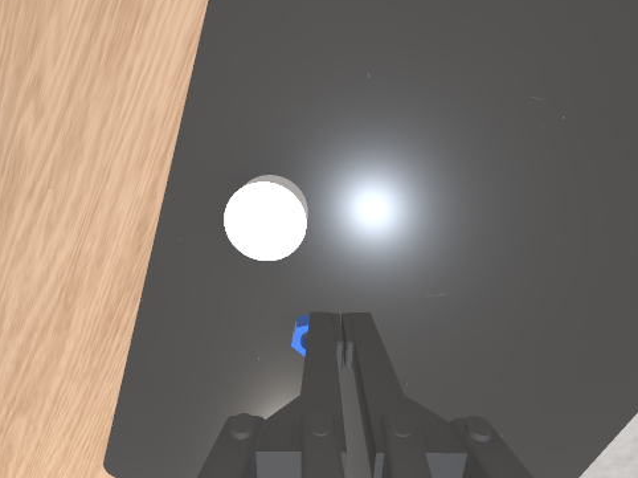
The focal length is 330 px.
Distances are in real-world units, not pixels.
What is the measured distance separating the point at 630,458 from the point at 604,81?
1914 millimetres

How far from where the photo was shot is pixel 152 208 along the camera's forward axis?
0.206 meters

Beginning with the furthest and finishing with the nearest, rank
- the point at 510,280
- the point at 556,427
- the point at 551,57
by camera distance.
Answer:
the point at 556,427 → the point at 510,280 → the point at 551,57

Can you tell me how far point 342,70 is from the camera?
180mm

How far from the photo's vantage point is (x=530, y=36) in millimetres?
175

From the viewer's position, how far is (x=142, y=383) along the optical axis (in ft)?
0.827

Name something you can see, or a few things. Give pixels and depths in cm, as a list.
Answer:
- cap (266, 217): 18.2 cm

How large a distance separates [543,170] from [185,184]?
0.710ft

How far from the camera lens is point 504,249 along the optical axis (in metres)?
0.216

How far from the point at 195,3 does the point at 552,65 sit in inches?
7.65

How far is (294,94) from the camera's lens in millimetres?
184

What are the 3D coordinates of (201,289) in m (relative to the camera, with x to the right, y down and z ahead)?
(-0.081, 0.035, 0.225)

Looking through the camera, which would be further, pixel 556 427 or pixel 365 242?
pixel 556 427

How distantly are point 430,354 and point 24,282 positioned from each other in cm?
29.1

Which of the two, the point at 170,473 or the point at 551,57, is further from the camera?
the point at 170,473

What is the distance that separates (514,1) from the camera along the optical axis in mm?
170

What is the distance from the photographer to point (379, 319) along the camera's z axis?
23.3 cm

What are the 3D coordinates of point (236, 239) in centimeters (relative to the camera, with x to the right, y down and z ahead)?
(-4.7, 0.0, 18.6)
